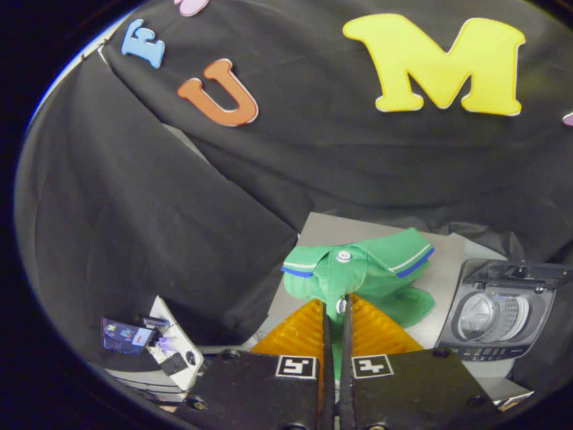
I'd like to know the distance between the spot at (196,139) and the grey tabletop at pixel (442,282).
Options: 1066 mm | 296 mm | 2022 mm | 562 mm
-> 1066 mm
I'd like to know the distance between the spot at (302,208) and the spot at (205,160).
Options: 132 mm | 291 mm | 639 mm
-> 639 mm
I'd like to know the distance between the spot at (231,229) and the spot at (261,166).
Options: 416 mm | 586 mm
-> 416 mm
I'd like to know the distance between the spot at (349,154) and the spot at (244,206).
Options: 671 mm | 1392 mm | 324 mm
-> 671 mm
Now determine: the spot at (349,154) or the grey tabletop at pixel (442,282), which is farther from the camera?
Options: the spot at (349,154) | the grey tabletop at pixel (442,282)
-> the spot at (349,154)
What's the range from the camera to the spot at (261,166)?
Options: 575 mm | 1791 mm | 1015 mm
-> 1015 mm
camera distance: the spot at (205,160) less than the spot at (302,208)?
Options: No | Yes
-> Yes
